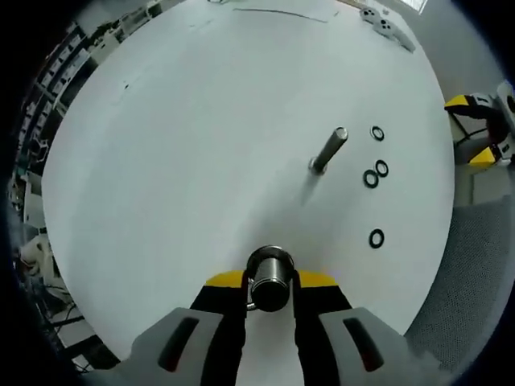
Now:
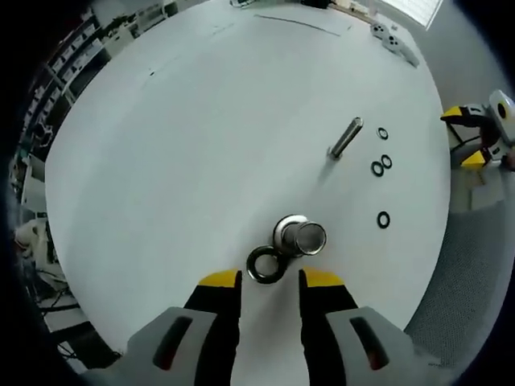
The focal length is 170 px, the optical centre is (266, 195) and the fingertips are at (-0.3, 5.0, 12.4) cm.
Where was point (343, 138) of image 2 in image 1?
[326, 150]
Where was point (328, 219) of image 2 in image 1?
[315, 241]
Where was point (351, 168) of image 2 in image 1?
[338, 181]
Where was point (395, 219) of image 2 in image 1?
[390, 237]
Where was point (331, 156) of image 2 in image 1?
[313, 170]
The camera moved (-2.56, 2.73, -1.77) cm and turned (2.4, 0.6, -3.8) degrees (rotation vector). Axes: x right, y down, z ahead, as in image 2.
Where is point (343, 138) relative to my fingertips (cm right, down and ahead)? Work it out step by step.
In image 1: (326, 150)
Lens distortion: too large to triangulate
Depth ≈ 13.7 cm
Right of the camera ≈ 7.0 cm
Down from the camera ≈ -5.2 cm
From the fingertips = (right, down, depth) − fingertips = (7.0, -5.2, 13.7) − (-0.3, 5.0, 12.4) = (7.3, -10.2, 1.3) cm
Between the fingers? no
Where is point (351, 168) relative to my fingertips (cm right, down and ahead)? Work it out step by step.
In image 1: (338, 181)
Lens distortion: too large to triangulate
Depth ≈ 16.8 cm
Right of the camera ≈ 9.3 cm
Down from the camera ≈ -3.0 cm
From the fingertips = (right, down, depth) − fingertips = (9.3, -3.0, 16.8) − (-0.3, 5.0, 12.4) = (9.6, -8.0, 4.4) cm
Between the fingers? no
